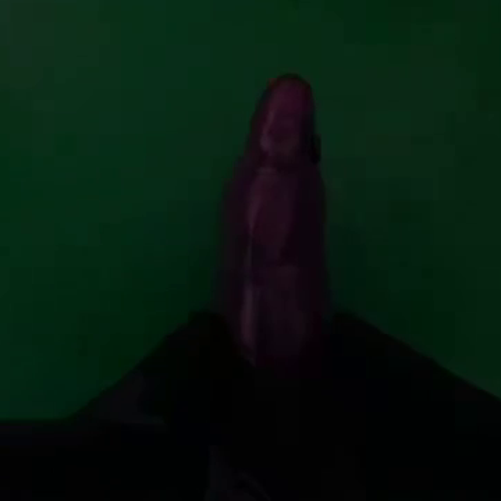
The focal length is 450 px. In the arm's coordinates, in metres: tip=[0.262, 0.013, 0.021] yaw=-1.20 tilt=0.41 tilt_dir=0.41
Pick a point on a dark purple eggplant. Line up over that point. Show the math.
Dark purple eggplant: at (273, 238)
Spot straight below the gripper: (277, 332)
Offset right in the picture ≈ -0.002 m
Offset up in the picture ≈ 0.022 m
Picture right, in the arm's axes = (cos(yaw), sin(yaw)) = (cos(-1.20), sin(-1.20)) = (0.362, -0.932)
Picture up, in the arm's axes = (-sin(yaw), cos(yaw)) = (0.932, 0.362)
Move = offset right × picture right + offset up × picture up = -0.002 × (0.362, -0.932) + 0.022 × (0.932, 0.362) = (0.020, 0.010) m
Goal = tip + move = (0.262, 0.013) + (0.020, 0.010) = (0.282, 0.023) m
Length of the move = √(0.020² + 0.010²) = 0.022 m
Already lined up (within 0.02 m)? 0.022 ≥ 0.02, so no
